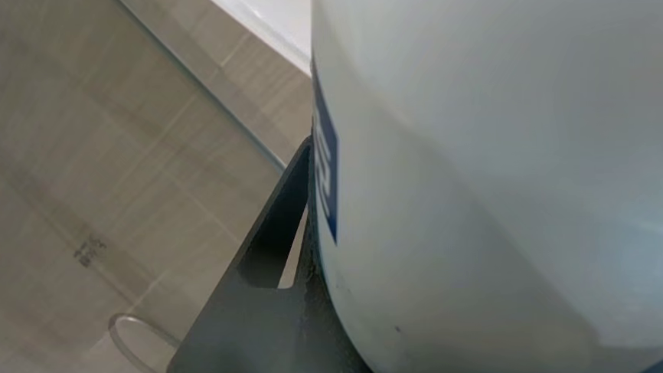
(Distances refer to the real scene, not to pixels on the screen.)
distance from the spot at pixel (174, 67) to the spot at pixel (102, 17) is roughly five centimetres
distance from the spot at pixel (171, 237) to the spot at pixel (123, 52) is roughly sixteen centimetres
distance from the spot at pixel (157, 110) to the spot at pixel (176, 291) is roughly eighteen centimetres
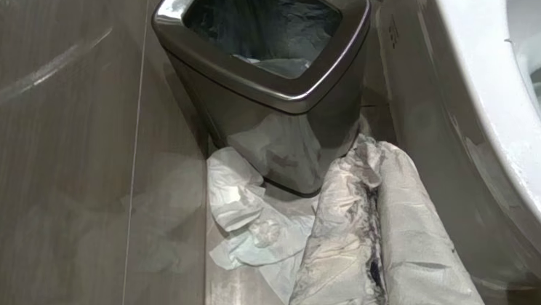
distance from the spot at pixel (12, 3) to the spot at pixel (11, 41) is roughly three centimetres
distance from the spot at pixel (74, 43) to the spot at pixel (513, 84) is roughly thirty-five centimetres
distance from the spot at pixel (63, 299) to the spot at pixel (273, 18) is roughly forty-four centimetres
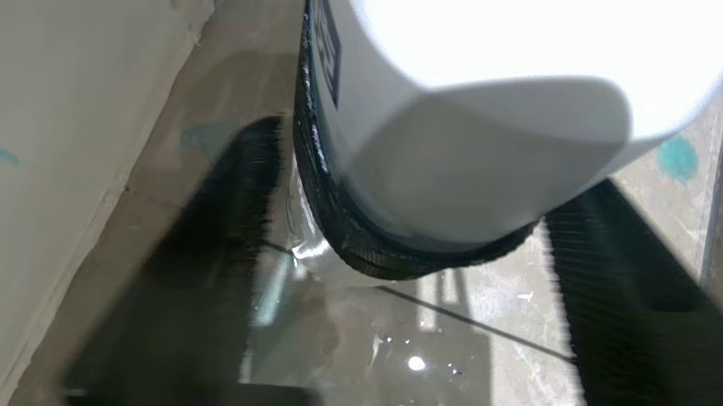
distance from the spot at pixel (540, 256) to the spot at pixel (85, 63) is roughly twenty-four centimetres
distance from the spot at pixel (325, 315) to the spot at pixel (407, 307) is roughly four centimetres
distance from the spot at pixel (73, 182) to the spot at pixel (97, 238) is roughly four centimetres
